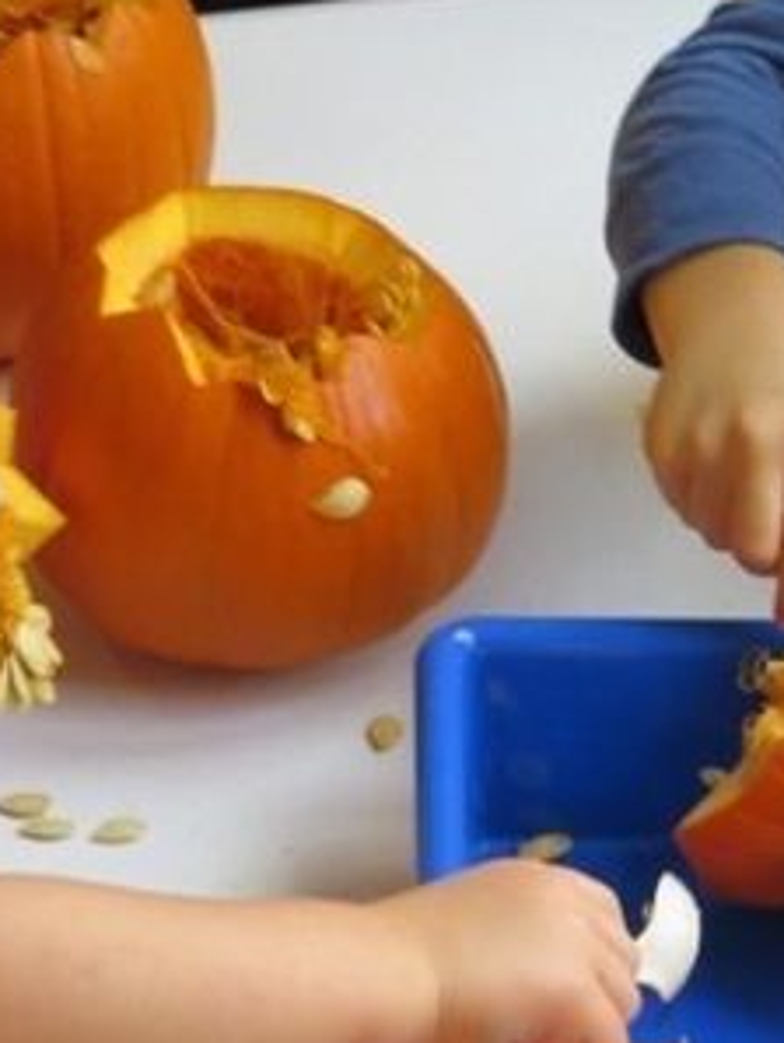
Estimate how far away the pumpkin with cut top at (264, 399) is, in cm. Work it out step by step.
Opposite edges: (16, 426), (509, 426)
True size ≈ 16.4 cm
Size in the image = 509 - 16 = 493 px
Focal length ≈ 2740 px
Depth = focal length × true size / size in the image = 2740 × 16.4 / 493 = 91.1 cm
